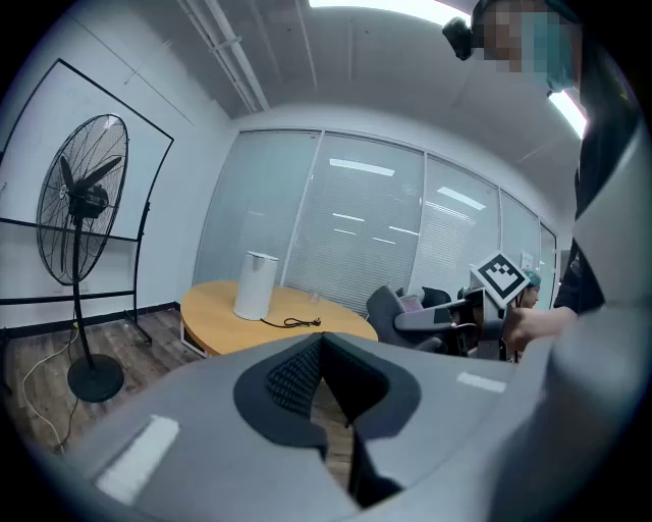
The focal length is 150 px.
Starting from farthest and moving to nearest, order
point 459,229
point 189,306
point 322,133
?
point 322,133 → point 459,229 → point 189,306

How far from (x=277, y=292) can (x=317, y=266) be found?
42.0cm

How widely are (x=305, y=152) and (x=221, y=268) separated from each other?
1.487 meters

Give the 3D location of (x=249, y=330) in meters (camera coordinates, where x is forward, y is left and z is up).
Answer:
(0.468, 0.261, -0.246)

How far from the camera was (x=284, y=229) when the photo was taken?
1378mm

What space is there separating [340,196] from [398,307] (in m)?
1.310

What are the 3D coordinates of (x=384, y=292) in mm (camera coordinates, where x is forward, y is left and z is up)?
(236, -95, -53)

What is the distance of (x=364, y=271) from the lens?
129.9cm

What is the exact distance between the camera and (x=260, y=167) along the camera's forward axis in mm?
1438

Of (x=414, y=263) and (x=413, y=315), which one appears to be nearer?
(x=413, y=315)

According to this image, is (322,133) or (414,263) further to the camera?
(322,133)

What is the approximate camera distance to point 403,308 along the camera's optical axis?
0.207m

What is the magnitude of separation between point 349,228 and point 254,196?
40.08 inches

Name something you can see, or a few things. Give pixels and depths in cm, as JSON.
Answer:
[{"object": "kettle", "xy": [256, 286], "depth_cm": 54.9}]

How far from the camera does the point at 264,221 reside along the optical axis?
139.9 centimetres

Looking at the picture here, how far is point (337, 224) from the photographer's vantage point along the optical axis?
1.339 meters

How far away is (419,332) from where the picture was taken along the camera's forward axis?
0.178 meters

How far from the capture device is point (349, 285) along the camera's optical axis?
1.304m
